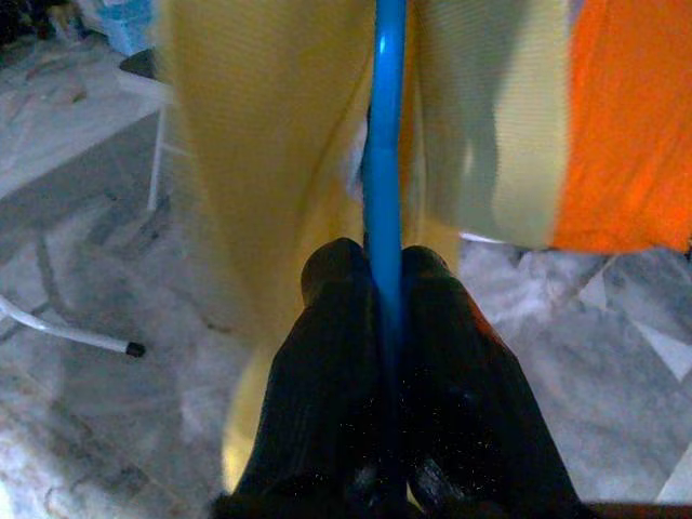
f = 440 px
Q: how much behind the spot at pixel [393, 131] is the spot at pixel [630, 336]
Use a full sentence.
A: From the viewpoint, the spot at pixel [630, 336] is farther than the spot at pixel [393, 131] by approximately 79.3cm.
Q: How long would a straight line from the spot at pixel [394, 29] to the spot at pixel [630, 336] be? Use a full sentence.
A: The distance separating the spot at pixel [394, 29] and the spot at pixel [630, 336] is roughly 100.3cm.
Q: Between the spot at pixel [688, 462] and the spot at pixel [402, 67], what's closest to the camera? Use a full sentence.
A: Between the spot at pixel [402, 67] and the spot at pixel [688, 462], the nearer to the camera turns out to be the spot at pixel [402, 67].
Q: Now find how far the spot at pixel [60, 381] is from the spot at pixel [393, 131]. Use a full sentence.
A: The spot at pixel [393, 131] and the spot at pixel [60, 381] sit about 97.8cm from each other.
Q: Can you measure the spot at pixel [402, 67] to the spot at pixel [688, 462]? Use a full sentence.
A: The Euclidean distance from the spot at pixel [402, 67] to the spot at pixel [688, 462] measures 93.2cm.
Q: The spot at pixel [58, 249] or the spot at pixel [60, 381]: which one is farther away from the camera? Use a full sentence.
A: Of the two, the spot at pixel [58, 249] and the spot at pixel [60, 381], the farther is the spot at pixel [58, 249].
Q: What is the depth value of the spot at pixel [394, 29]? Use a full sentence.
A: The camera depth at the spot at pixel [394, 29] is 8.3cm.
